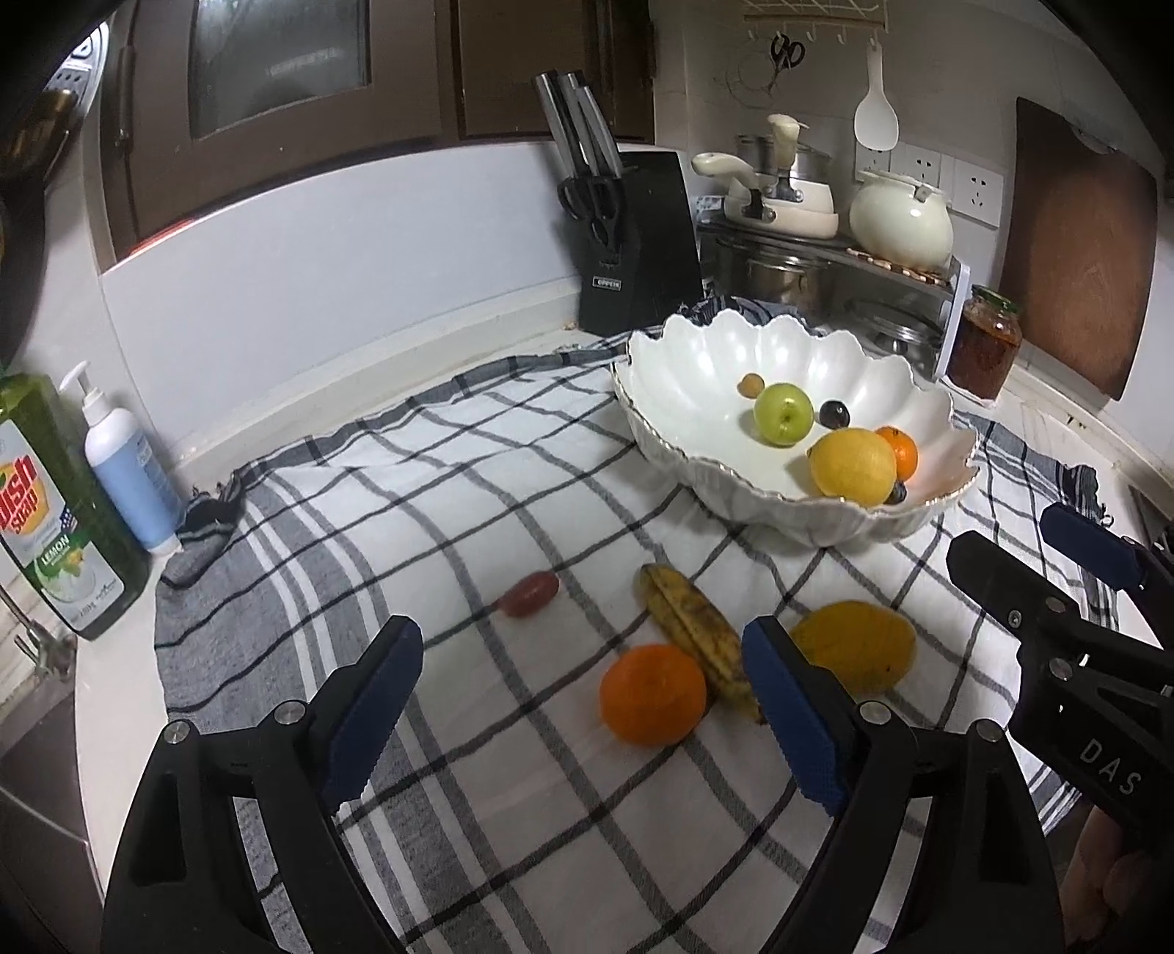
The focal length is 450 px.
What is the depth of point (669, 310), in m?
0.52
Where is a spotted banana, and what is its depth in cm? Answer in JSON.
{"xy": [695, 637], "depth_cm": 19.6}
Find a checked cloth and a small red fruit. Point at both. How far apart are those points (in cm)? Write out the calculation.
Checked cloth: pixel (456, 470), depth: about 33.2 cm
Small red fruit: pixel (529, 593), depth: about 23.3 cm
Offset in the image plane: about 9.8 cm
Depth offset = 33.2 - 23.3 = 9.9 cm
Straight-line distance = sqrt(offset in the image plane^2 + depth offset^2) = sqrt(9.8^2 + 9.9^2) = 13.9 cm
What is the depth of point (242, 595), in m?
0.24
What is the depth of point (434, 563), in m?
0.27
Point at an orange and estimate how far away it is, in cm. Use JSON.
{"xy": [651, 694], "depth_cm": 16.7}
